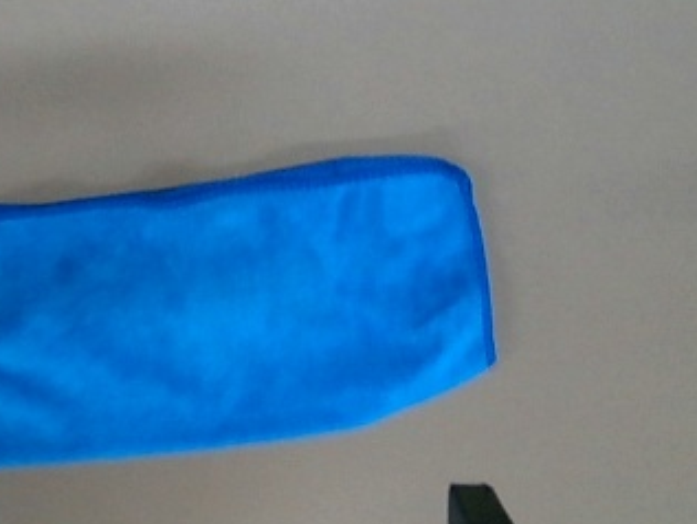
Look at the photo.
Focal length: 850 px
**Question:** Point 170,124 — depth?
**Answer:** 0.409 m.

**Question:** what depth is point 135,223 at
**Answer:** 0.417 m.

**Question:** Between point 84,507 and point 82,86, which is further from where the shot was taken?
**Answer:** Point 84,507.

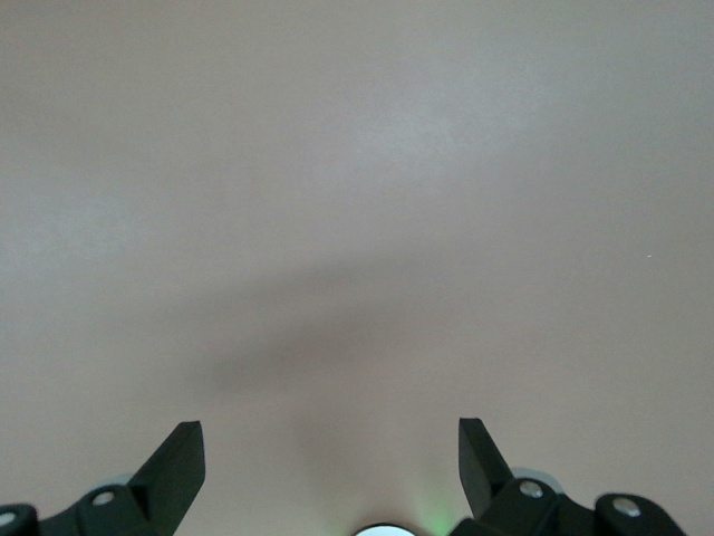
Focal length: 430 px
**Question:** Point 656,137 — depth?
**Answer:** 0.579 m.

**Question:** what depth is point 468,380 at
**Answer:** 0.652 m.

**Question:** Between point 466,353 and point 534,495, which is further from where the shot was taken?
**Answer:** Point 466,353.

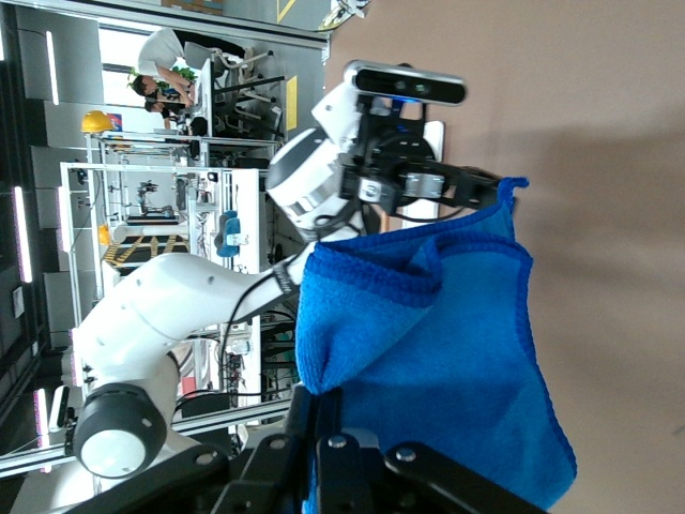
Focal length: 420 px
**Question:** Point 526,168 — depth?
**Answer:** 0.605 m.

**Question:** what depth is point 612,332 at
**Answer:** 0.497 m.

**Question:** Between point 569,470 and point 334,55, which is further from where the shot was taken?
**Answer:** Point 334,55.

